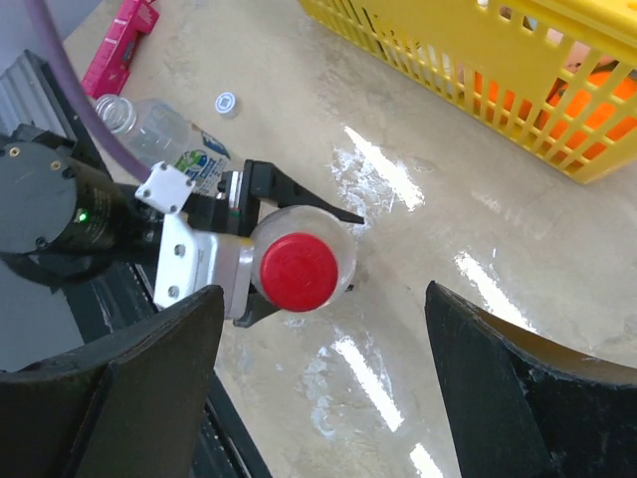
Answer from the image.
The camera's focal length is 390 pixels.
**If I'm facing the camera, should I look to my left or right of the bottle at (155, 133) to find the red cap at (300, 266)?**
left

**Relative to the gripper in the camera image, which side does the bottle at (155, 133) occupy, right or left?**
left

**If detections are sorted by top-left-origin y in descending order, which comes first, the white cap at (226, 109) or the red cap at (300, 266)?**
the red cap

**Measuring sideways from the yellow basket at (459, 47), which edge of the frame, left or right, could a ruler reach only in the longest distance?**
left

